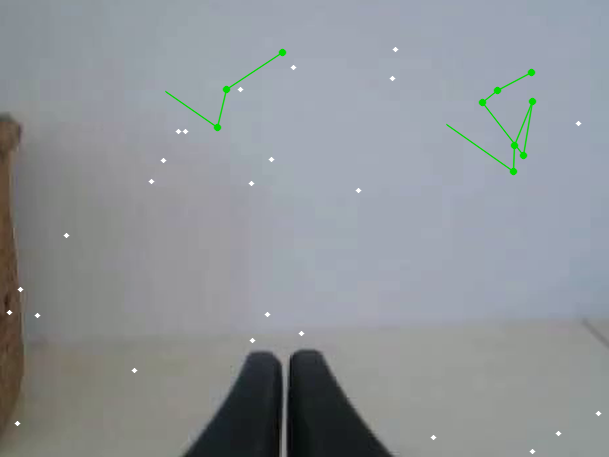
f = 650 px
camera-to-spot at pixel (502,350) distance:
0.637 m
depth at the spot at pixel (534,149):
0.617 m
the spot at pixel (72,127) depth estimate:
0.561 m
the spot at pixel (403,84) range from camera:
0.580 m
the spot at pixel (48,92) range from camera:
0.548 m
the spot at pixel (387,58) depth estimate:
0.571 m
